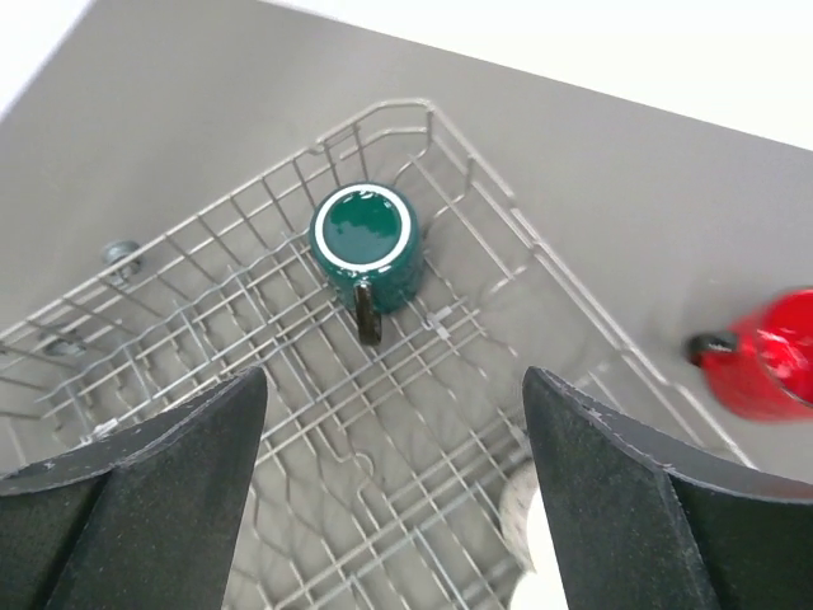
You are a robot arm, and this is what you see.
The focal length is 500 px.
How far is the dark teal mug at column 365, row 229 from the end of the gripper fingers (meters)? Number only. 0.237
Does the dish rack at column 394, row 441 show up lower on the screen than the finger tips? yes
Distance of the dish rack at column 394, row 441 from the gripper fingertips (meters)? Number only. 0.276
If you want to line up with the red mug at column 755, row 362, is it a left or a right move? right
